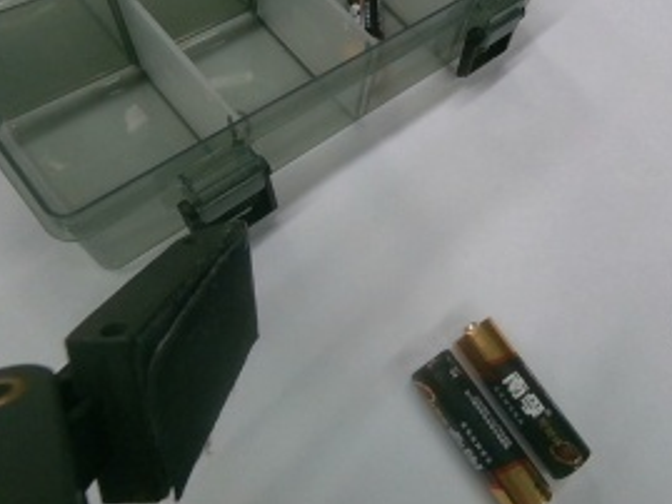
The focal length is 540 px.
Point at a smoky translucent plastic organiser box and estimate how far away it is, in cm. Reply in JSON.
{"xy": [148, 51], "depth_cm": 16.9}
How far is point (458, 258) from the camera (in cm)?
18.8
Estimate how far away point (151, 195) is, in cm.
13.5
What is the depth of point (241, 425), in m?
0.152
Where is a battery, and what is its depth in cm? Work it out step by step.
Pixel: (455, 400)
Endpoints: (462, 452), (500, 424)
Apparent span = √((500 - 462)² + (452 - 424)²) = 47 px
Real span ≈ 1.3 cm
Distance from the camera = focal length × real span / apparent span = 540 × 1.3 / 47 = 14.9 cm
